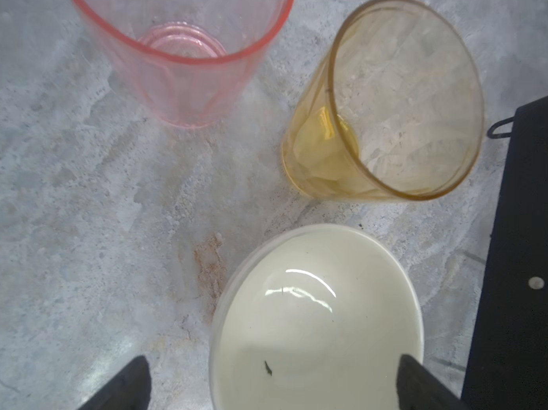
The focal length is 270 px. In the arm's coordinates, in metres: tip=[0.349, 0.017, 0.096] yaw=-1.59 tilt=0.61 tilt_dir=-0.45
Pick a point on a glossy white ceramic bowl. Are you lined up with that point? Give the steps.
Glossy white ceramic bowl: at (317, 317)
Spot straight below the gripper: (234, 311)
Error right in the picture ≈ 0.059 m
Error up in the picture ≈ -0.008 m
Picture right, in the arm's axes = (cos(yaw), sin(yaw)) = (cos(-1.59), sin(-1.59)) = (-0.019, -1.000)
Picture up, in the arm's axes = (-sin(yaw), cos(yaw)) = (1.000, -0.019)
Move = error right × picture right + error up × picture up = 0.059 × (-0.019, -1.000) + (-0.008) × (1.000, -0.019) = (-0.009, -0.059) m
New position = tip + move = (0.349, 0.017) + (-0.009, -0.059) = (0.340, -0.042) m
Distance to move = √((-0.009)² + (-0.059)²) = 0.060 m
Lined up (within 0.02 m)? 0.060 ≥ 0.02, so no
